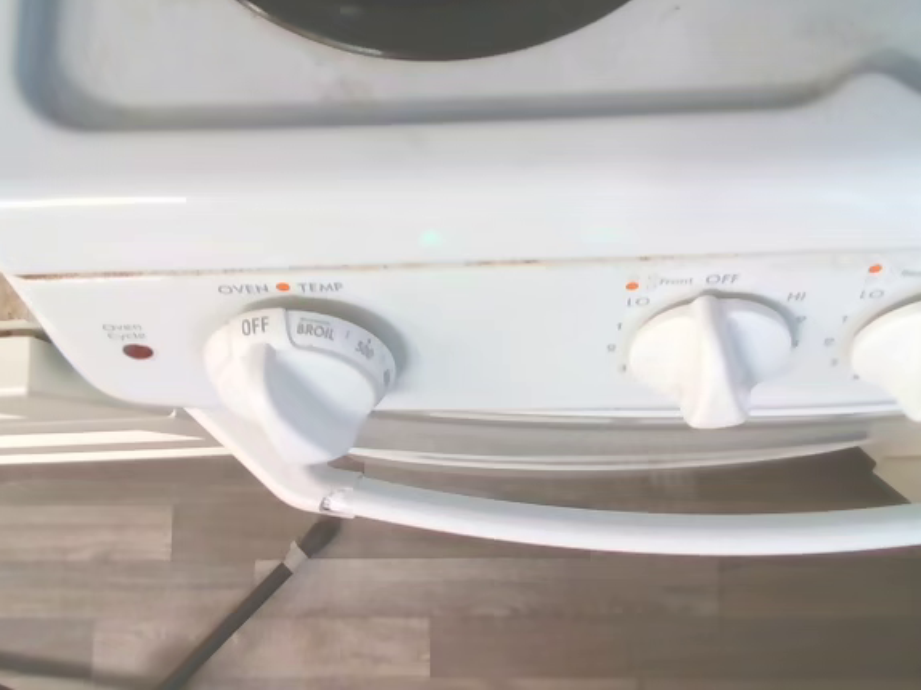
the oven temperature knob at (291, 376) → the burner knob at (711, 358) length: 13 cm
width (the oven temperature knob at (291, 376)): 5 cm
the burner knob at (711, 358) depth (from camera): 28 cm
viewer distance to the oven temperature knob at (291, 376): 29 cm
